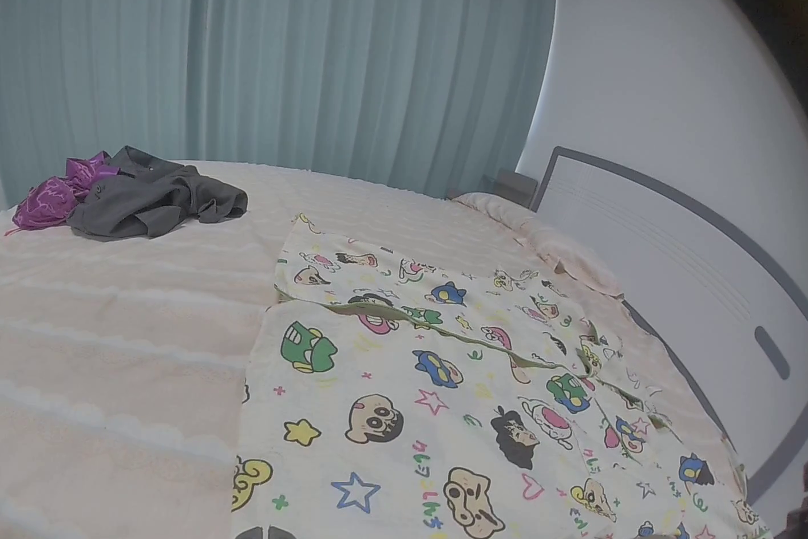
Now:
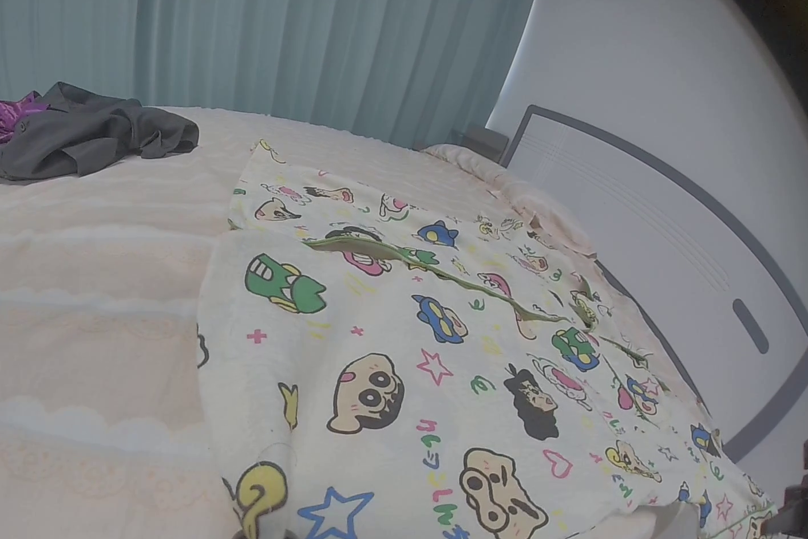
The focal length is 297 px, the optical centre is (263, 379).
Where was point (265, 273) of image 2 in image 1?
[296, 338]
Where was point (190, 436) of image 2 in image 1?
[239, 448]
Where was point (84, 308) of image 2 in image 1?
[165, 356]
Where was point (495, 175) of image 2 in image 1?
[522, 223]
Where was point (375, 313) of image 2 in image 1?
[376, 369]
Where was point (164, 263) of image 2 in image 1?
[223, 325]
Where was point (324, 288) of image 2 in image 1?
[336, 351]
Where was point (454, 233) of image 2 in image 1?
[463, 293]
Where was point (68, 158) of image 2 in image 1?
[140, 223]
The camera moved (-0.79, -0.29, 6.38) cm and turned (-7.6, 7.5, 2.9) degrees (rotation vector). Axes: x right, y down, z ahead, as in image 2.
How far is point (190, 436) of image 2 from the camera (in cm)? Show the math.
Match in image 1: (239, 448)
Lens distortion: small
Without the rotation = (239, 448) rotated by (7.6, -7.5, -2.9) degrees = (203, 410)
Disparity in y = 410 - 436 = -26 px
Pixels from centre = 410 - 379 = 31 px
Depth = (focal length * move down - pixels from centre * move ahead) / disparity = (297 * (-0.29) - 31 * 6.38) / (-26) = (-86.13 - 197.78) / (-26) = -283.91 / (-26) = 10.9 cm
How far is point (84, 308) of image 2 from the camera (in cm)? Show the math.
Match in image 1: (165, 356)
Lens distortion: too large to triangulate
Estimated depth: about 15.0 cm
